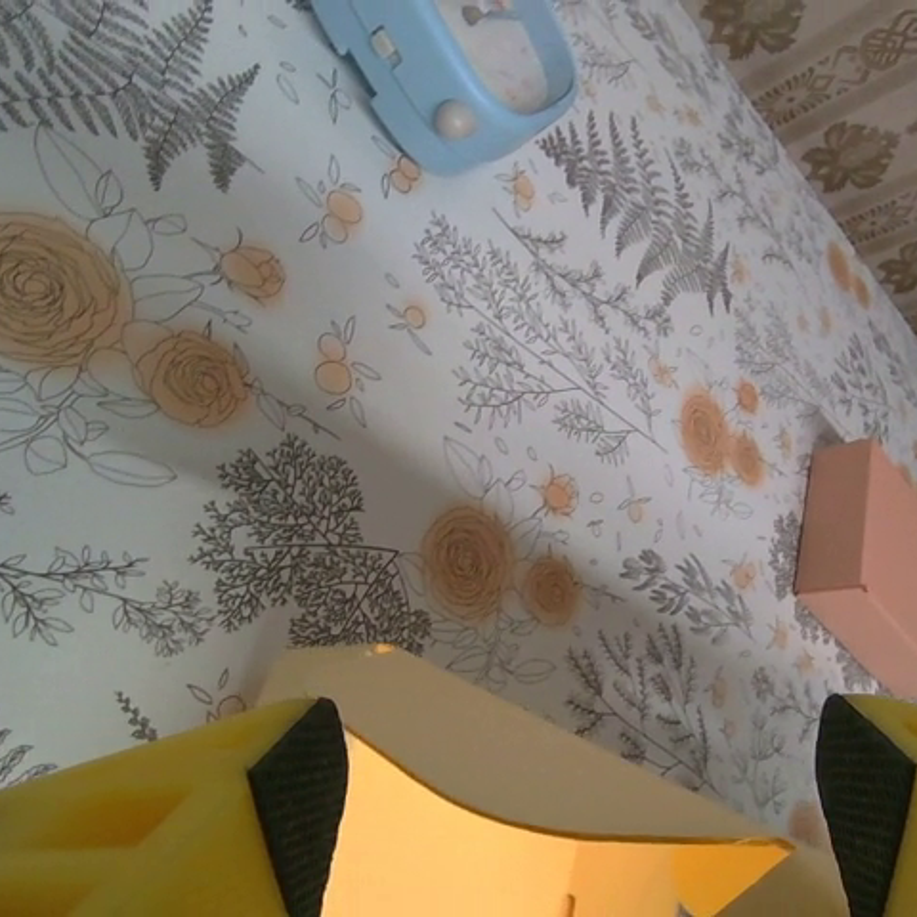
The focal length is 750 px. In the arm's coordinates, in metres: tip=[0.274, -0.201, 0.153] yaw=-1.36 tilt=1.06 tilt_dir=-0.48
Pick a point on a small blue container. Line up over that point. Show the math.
Small blue container: at (430, 100)
Going straight down, the gripper lands at: (161, 708)
Offset right in the image ≈ 0.043 m
Offset up in the image ≈ 0.188 m
Image right, in the arm's axes = (cos(yaw), sin(yaw)) = (cos(-1.36), sin(-1.36)) = (0.209, -0.978)
Image up, in the arm's axes = (-sin(yaw), cos(yaw)) = (0.978, 0.209)
Move = offset right × image right + offset up × image up = 0.043 × (0.209, -0.978) + 0.188 × (0.978, 0.209) = (0.193, -0.003) m
Target = tip + move = (0.274, -0.201) + (0.193, -0.003) = (0.467, -0.204) m
Length of the move = √(0.193² + (-0.003)²) = 0.193 m
Lined up to begin with (within 0.02 m)? 0.193 ≥ 0.02, so no
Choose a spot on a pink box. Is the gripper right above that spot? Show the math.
Pink box: at (879, 572)
Going straight down, the gripper lands at: (161, 708)
Offset right in the image ≈ 0.354 m
Offset up in the image ≈ 0.061 m
Image right, in the arm's axes = (cos(yaw), sin(yaw)) = (cos(-1.36), sin(-1.36)) = (0.209, -0.978)
Image up, in the arm's axes = (-sin(yaw), cos(yaw)) = (0.978, 0.209)
Move = offset right × image right + offset up × image up = 0.354 × (0.209, -0.978) + 0.061 × (0.978, 0.209) = (0.134, -0.333) m
Target = tip + move = (0.274, -0.201) + (0.134, -0.333) = (0.408, -0.534) m
Length of the move = √(0.134² + (-0.333)²) = 0.359 m
Lined up (within 0.02 m)? 0.359 ≥ 0.02, so no
